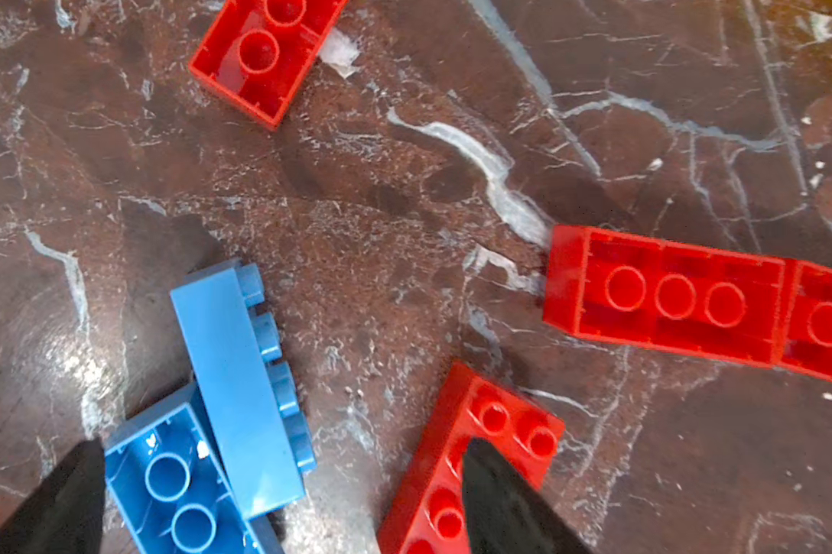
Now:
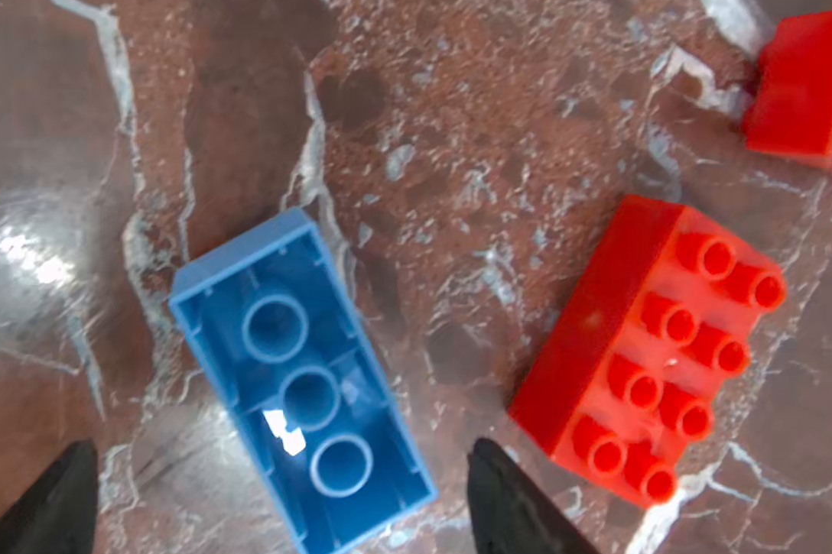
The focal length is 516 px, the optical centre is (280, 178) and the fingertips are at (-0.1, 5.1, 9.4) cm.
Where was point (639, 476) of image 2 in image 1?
out of view
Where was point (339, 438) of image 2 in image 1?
out of view
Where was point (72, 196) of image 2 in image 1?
[47, 377]
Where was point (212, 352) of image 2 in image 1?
[127, 493]
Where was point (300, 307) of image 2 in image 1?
[184, 461]
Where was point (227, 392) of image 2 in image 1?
[136, 523]
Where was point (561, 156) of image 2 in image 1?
[398, 332]
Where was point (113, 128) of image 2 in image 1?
[75, 330]
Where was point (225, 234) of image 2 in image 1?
[150, 400]
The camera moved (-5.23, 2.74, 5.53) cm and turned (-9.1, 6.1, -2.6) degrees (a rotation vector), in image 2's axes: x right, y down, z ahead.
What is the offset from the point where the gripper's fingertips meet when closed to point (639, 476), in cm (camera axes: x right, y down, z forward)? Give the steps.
Same point in image 1: out of view, so can't triangulate
Estimated depth: about 12.0 cm
Right of the camera: about 8.4 cm
Down from the camera: about 6.5 cm
Offset = (right, down, depth) - fingertips = (8.4, 6.5, 12.0) - (-0.1, 5.1, 9.4) = (8.5, 1.4, 2.6) cm
Is that point where the fingertips would close? no
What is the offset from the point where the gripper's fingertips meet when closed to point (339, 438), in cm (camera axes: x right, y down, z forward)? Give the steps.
Same point in image 1: out of view, so can't triangulate
Estimated depth: about 10.8 cm
Right of the camera: about 1.2 cm
Down from the camera: about 5.1 cm
Offset = (right, down, depth) - fingertips = (1.2, 5.1, 10.8) - (-0.1, 5.1, 9.4) = (1.3, 0.0, 1.4) cm
Is that point where the fingertips would close? maybe
